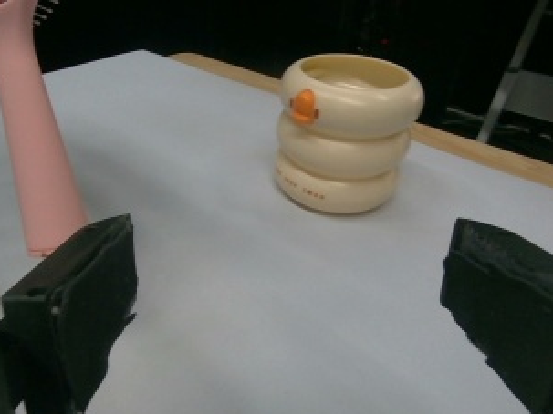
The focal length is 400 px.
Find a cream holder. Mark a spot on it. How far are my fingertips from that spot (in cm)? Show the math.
Where the fingertips would meet: pixel (281, 241), depth ≈ 11.2 cm
Cream holder: pixel (353, 95), depth ≈ 25.4 cm
Forward = object depth - fingertip depth = 25.4 - 11.2 = 14.2 cm
Right of the fingertips ≈ 5.8 cm
Down from the fingertips ≈ -8.5 cm
Distance = sqrt(forward^2 + right^2 + down^2) = sqrt(14.2^2 + 5.8^2 + (-8.5)^2) = 17.5 cm
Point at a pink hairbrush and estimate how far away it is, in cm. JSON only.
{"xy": [0, 20], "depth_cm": 17.4}
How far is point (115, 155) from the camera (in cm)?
37.3
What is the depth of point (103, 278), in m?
0.077
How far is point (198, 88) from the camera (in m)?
0.518
